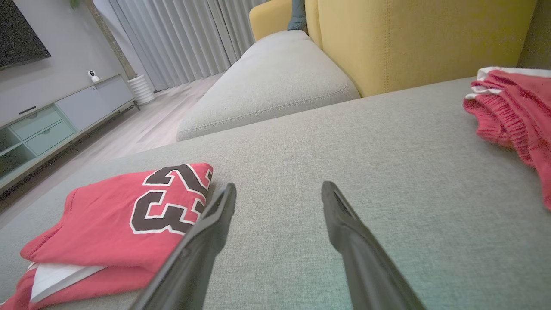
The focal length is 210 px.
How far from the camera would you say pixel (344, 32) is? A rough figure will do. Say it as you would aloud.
Sixty-eight centimetres.
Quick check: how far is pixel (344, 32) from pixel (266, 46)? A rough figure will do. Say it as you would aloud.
Ninety-seven centimetres.
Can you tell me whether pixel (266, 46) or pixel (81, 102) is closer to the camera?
Pixel (266, 46).
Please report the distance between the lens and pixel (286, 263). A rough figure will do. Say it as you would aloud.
Sixteen centimetres.
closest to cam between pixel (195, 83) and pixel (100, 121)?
Pixel (100, 121).
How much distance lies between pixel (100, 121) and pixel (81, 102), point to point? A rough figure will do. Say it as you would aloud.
Twenty-five centimetres.
